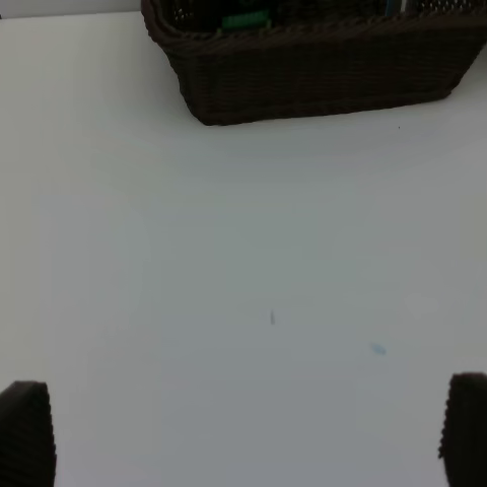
Is the dark basket @ <333, 56> positioned less than 98 centimetres from the arm's fingertips?
Answer:
Yes.
